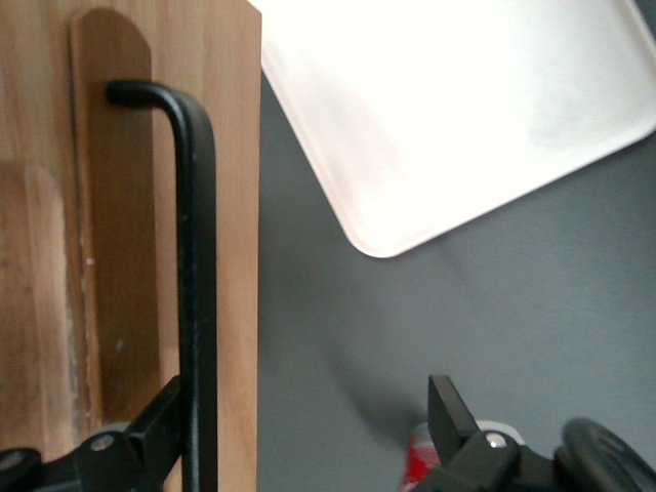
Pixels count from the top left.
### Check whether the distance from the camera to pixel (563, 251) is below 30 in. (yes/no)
yes

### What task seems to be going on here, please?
Possibly opening or closing a wooden door

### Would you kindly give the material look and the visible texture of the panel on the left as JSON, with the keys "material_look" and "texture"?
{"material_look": "wood", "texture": "wood grain"}

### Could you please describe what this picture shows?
A close view from a gripper shows a wooden panel with a long black handle on the left, a white tray-like object with rounded corners on a grey surface, and a partly hidden red and white item near the bottom.

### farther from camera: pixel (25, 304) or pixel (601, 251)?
pixel (601, 251)

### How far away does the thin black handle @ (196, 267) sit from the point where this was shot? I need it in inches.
4.7 in

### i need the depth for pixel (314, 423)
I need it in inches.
17.0 in

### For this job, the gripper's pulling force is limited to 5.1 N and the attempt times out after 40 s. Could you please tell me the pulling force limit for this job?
The pulling force limit is 5.1 N.

